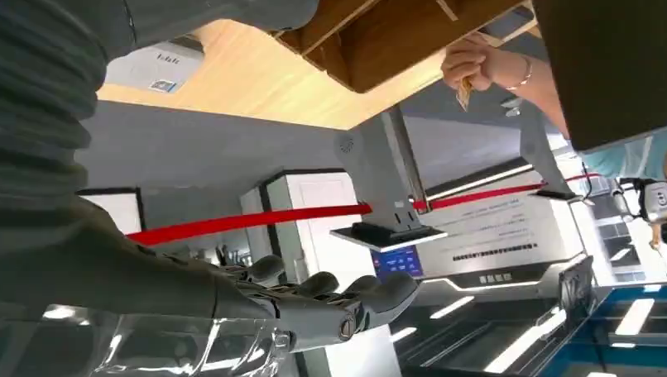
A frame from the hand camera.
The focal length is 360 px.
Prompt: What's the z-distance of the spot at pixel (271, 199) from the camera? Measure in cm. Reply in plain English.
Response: That's 400 centimeters.

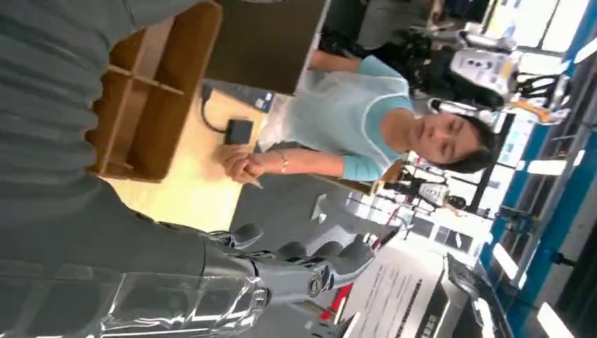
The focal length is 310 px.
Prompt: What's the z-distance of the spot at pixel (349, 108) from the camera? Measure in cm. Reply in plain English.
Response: That's 99 centimeters.

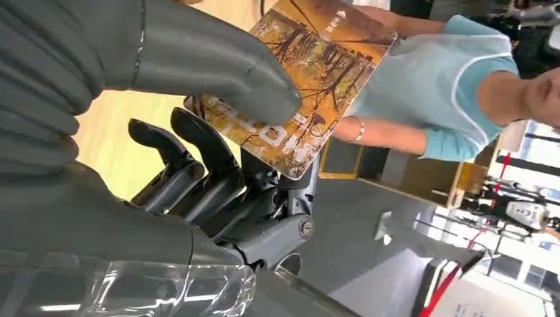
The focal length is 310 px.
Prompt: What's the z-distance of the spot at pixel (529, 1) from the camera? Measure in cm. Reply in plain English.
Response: That's 232 centimeters.

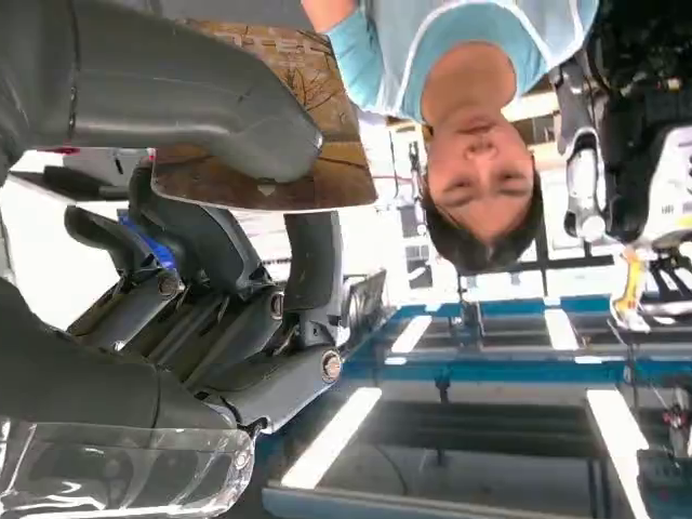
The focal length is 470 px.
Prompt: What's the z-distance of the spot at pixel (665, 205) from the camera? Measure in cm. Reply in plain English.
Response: That's 162 centimeters.

